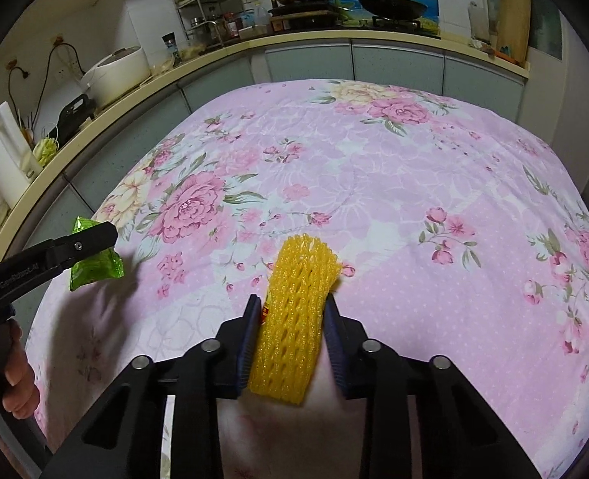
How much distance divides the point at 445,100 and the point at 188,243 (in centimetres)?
40.3

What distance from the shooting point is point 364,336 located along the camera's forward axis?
3.37 inches

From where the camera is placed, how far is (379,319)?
0.116m

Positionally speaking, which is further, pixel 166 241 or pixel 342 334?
pixel 166 241

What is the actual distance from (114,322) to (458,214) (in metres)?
0.276

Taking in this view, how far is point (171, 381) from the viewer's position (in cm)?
6.2

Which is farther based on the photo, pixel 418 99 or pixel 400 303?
pixel 418 99

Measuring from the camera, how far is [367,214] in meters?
0.160

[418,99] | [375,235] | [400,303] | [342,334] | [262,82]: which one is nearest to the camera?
[342,334]

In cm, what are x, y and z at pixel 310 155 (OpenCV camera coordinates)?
(1.5, -7.8, 21.1)

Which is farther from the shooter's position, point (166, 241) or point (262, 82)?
point (262, 82)

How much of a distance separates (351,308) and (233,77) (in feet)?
3.205

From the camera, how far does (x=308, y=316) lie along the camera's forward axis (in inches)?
4.25

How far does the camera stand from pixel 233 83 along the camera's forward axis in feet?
2.524

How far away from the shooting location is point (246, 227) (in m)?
0.170

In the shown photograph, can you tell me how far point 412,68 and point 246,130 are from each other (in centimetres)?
81.7

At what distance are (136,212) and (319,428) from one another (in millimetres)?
254

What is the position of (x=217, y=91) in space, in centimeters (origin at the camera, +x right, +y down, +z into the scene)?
(-27.8, -54.1, 70.5)

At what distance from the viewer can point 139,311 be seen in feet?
0.461

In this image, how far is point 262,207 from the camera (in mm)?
180

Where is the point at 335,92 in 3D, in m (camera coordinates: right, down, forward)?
(0.062, -0.219, 0.300)

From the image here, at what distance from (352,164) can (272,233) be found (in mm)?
95

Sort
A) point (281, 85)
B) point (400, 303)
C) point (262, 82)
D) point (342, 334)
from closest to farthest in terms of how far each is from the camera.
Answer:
point (342, 334)
point (400, 303)
point (281, 85)
point (262, 82)
